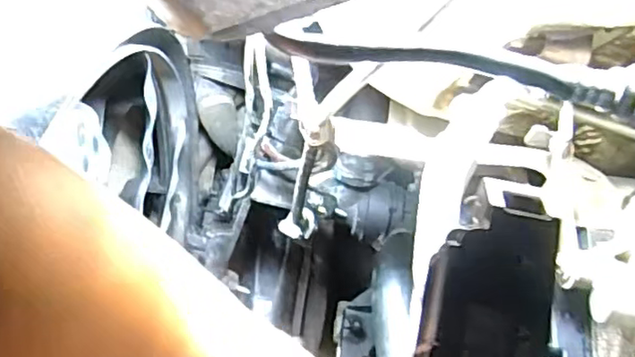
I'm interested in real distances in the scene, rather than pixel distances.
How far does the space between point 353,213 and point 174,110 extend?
0.170 meters

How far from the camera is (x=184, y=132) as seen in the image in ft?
1.815

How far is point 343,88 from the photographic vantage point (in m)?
0.336

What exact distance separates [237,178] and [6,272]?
0.392 metres

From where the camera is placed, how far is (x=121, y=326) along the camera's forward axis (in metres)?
0.152

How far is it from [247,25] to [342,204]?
1.096 feet

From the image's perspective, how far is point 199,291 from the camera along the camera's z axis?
0.231 metres

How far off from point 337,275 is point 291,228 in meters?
0.373

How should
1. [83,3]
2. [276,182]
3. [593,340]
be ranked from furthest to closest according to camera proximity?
[276,182], [83,3], [593,340]

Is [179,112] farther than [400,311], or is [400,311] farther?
[179,112]

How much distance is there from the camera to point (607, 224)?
31.6 centimetres

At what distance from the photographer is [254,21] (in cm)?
19.5

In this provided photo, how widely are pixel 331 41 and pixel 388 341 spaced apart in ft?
0.803

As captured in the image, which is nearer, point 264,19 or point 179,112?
point 264,19

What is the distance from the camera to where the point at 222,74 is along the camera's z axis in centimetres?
74.7

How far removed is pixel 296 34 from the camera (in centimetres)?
19.2

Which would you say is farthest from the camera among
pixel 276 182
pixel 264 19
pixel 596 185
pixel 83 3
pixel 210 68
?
pixel 210 68

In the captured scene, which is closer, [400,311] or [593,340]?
[593,340]

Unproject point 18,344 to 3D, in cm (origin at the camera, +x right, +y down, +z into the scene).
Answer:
(-6.2, 3.4, 12.8)

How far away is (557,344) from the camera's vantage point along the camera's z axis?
285mm

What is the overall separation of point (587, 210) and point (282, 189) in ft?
0.849

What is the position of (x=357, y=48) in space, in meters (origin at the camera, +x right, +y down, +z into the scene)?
(0.012, -0.040, 0.194)

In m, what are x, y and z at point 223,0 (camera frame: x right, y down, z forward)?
(-0.030, -0.056, 0.197)
